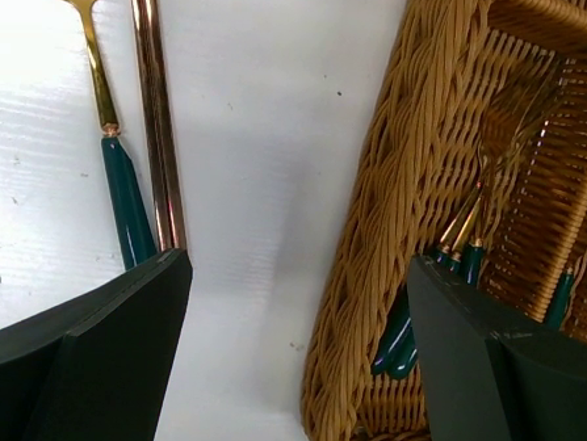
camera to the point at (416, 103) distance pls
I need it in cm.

About 21.8 cm.

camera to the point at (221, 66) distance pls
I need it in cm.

About 23.5 cm.

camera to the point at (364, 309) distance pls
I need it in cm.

About 23.4 cm.

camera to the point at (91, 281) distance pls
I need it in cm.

About 25.2 cm.

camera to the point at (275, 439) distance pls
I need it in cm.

About 31.8 cm.

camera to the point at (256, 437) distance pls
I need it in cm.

About 31.3 cm.

